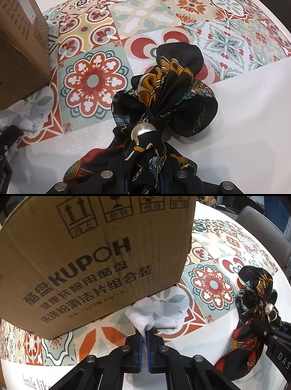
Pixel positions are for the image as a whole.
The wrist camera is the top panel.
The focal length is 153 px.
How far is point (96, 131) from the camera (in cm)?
14.7
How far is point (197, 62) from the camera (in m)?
0.111
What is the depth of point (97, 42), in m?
0.190
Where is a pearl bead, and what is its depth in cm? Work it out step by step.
Location: (143, 131)
Opposite edges: (131, 133), (152, 125)
Size in the image = sqrt((152 - 131)**2 + (133 - 125)**2) = 22 px
Physical size ~ 1.4 cm
Depth = focal length * physical size / size in the image = 153 * 1.4 / 22 = 9.7 cm
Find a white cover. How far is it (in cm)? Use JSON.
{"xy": [253, 120], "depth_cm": 14.2}
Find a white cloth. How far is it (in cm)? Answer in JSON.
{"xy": [24, 115], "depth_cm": 15.5}
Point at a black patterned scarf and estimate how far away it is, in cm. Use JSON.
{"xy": [178, 88], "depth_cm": 10.0}
